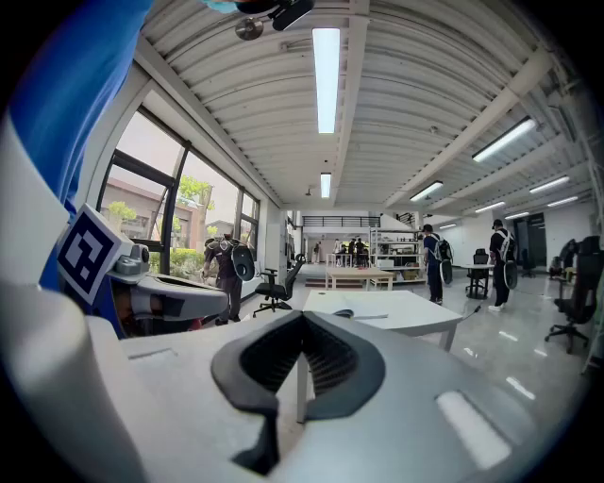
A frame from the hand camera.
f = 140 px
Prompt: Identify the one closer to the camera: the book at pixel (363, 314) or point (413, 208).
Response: The book at pixel (363, 314), by the look of it.

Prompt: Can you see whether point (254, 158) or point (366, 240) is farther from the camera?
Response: Point (366, 240), by depth.

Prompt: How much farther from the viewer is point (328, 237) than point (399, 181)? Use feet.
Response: Close to 6.4 feet.

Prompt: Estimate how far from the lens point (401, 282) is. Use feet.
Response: It's about 13.3 feet away.

